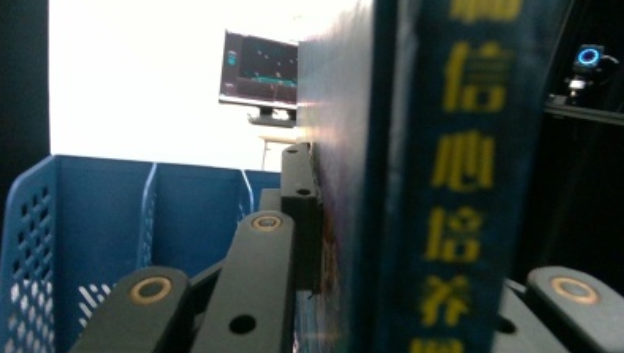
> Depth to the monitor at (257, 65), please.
5.6 ft
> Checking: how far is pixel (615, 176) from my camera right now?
4.1 ft
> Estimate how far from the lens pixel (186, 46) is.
5.0 ft
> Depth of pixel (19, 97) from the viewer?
3.2 ft
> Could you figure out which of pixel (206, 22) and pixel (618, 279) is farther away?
Pixel (206, 22)
